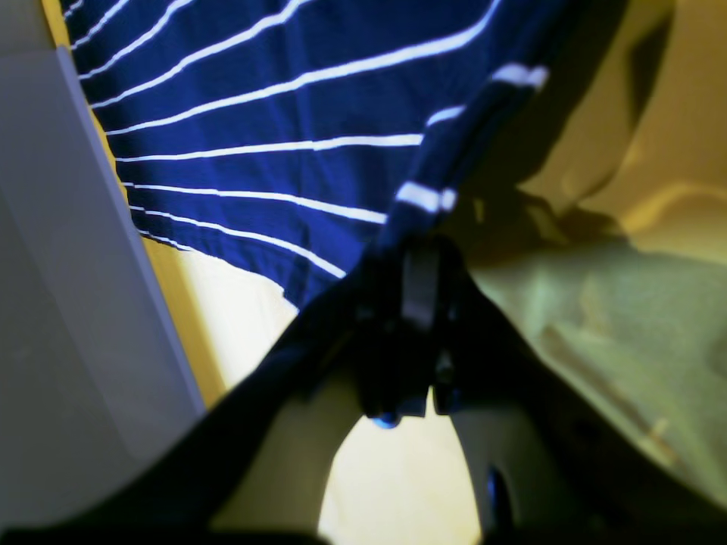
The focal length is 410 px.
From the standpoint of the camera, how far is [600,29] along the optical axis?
9.6cm

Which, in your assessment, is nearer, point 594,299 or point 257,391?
point 257,391

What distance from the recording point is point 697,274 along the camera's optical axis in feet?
0.32

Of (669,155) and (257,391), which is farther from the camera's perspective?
(669,155)

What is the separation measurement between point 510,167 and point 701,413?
0.09 metres

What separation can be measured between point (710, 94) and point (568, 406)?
0.08 metres

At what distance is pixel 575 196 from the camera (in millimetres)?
116

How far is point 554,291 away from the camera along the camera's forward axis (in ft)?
0.43

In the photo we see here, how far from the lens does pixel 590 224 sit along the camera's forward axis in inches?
4.57

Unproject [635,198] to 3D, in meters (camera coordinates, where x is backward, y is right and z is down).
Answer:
(-0.104, 0.073, -0.020)

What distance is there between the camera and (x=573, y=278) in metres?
0.12

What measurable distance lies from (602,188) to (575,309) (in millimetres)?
39

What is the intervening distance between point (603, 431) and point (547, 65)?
90 millimetres

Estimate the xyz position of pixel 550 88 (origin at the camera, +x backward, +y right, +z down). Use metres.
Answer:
(-0.104, 0.049, -0.049)

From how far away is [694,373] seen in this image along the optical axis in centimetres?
10.8

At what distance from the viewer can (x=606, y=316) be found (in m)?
0.12
